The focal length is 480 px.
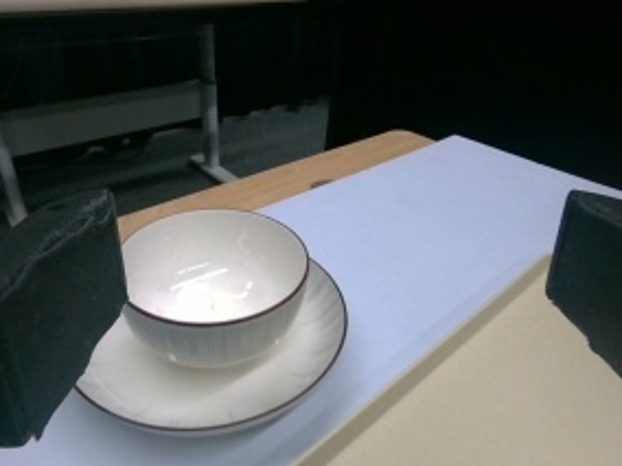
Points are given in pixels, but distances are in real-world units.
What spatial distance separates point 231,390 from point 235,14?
1.22m

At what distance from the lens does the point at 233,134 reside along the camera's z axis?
8.332 ft

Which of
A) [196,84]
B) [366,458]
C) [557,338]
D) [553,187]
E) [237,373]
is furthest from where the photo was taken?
[196,84]

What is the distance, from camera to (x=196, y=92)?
1938 mm

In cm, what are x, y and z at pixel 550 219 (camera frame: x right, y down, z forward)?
(25.7, -1.4, 51.0)

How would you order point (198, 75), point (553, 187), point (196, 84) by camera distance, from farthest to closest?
point (198, 75), point (196, 84), point (553, 187)

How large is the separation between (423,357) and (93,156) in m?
2.19

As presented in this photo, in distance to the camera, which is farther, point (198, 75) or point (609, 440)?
point (198, 75)

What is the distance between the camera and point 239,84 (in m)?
2.62

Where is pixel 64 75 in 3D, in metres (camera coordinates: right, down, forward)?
(-0.945, -0.605, 1.797)

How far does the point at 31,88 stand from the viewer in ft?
5.71

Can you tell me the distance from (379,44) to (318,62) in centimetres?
168.9

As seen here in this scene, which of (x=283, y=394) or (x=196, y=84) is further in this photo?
(x=196, y=84)

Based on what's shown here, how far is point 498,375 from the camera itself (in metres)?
0.32

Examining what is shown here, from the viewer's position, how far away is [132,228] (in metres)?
0.48

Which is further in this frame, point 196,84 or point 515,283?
point 196,84

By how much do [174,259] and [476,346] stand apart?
8.59 inches

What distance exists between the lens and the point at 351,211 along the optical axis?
0.50 meters

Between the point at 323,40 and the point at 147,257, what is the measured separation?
9.237ft

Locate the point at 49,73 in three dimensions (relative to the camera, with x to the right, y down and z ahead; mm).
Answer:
(-983, -600, 1758)

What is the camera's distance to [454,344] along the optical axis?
12.88 inches

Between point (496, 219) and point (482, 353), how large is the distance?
21.2 cm

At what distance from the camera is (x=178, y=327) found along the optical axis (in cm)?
23.5
